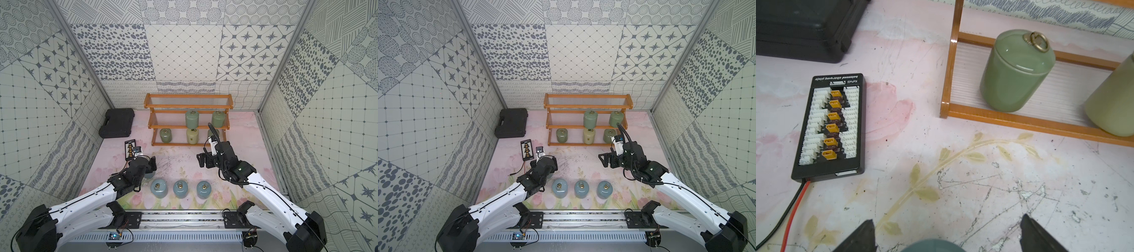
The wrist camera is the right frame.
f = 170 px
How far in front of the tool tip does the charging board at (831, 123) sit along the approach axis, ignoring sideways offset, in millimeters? ~129 mm
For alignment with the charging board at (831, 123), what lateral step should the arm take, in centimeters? Left: 14.6 cm
